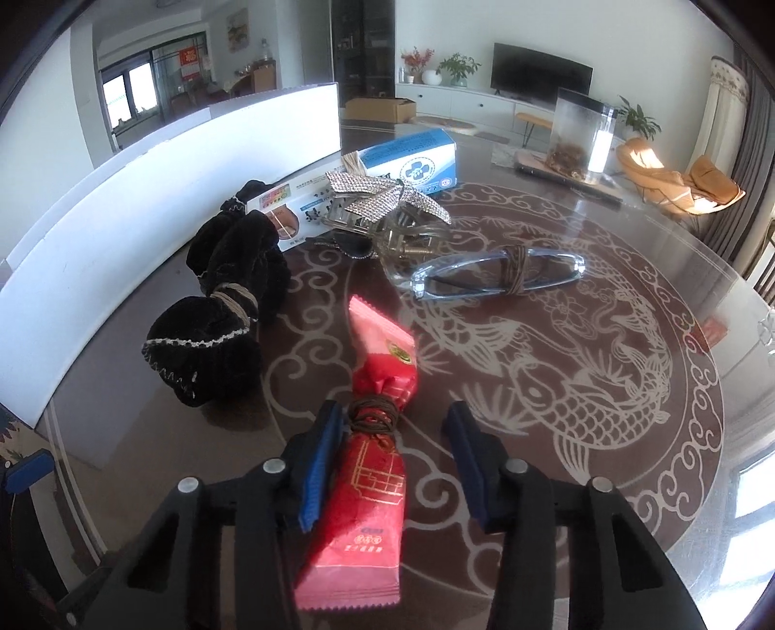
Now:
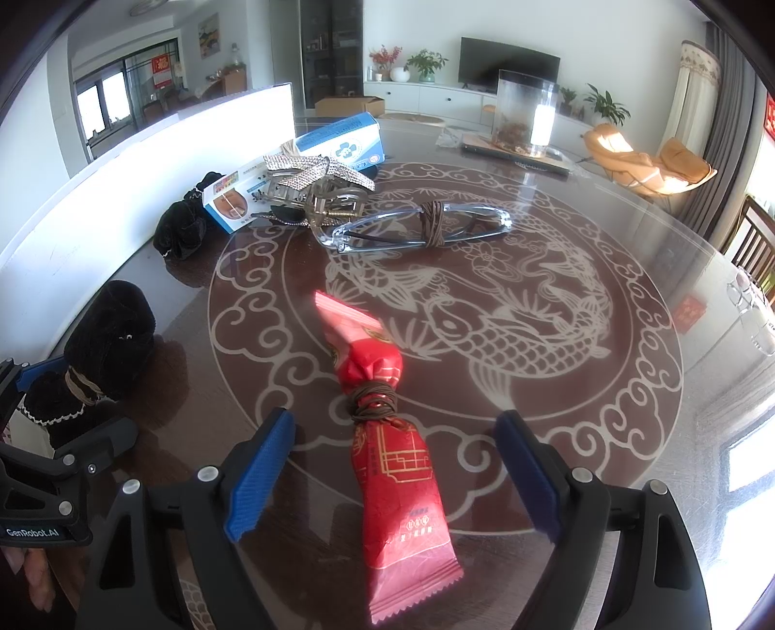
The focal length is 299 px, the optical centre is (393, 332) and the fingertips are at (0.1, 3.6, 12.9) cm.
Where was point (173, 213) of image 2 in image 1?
[213, 229]
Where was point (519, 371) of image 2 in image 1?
[597, 443]
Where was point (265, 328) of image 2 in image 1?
[332, 388]
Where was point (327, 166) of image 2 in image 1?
[401, 192]
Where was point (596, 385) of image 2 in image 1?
[657, 452]
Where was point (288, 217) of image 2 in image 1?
[352, 247]
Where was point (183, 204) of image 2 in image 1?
[224, 218]
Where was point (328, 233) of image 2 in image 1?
[403, 274]
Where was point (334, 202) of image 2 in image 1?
[413, 239]
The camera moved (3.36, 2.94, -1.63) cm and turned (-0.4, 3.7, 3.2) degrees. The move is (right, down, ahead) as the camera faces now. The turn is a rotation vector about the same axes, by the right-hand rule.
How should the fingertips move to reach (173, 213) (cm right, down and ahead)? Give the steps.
Same point in image 1: (213, 229)
Lens distortion: too large to triangulate
Depth by eye: about 17.4 cm
Right of the camera: about -17.3 cm
Down from the camera: about -9.4 cm
From the fingertips = (right, down, depth) - fingertips = (-17.3, -9.4, 17.4) - (0.1, 3.6, 12.9) = (-17.4, -13.0, 4.5) cm
Between the fingers? no
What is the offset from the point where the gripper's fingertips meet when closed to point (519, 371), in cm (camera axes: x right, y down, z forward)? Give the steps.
Same point in image 1: (597, 443)
Lens distortion: too large to triangulate
Depth by eye: about 13.9 cm
Right of the camera: about 6.3 cm
Down from the camera: about 1.9 cm
From the fingertips = (right, down, depth) - fingertips = (6.3, 1.9, 13.9) - (0.1, 3.6, 12.9) = (6.2, -1.7, 1.0) cm
Between the fingers? no
